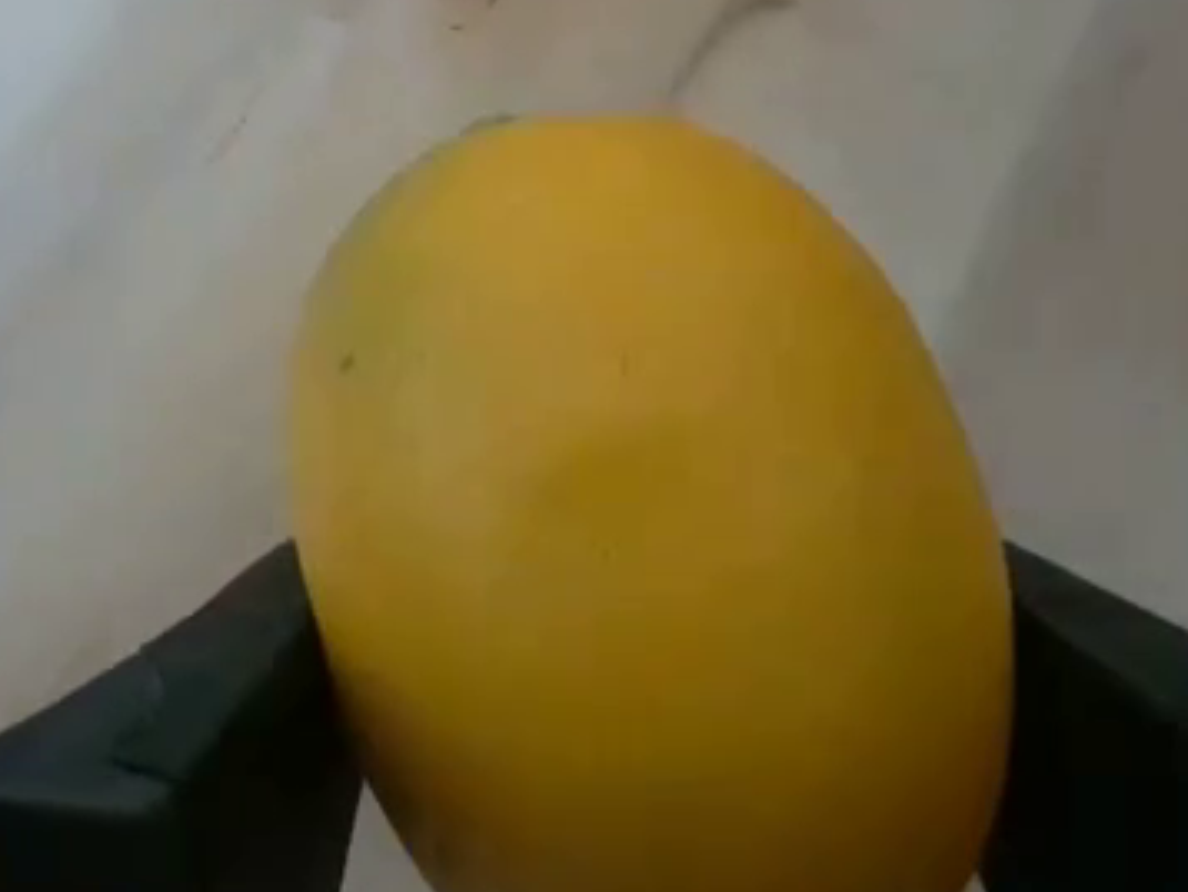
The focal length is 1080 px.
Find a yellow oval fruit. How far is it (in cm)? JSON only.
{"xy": [653, 564], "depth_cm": 7.1}
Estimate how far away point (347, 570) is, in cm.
7.9
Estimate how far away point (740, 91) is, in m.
0.148
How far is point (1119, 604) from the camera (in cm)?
8.3
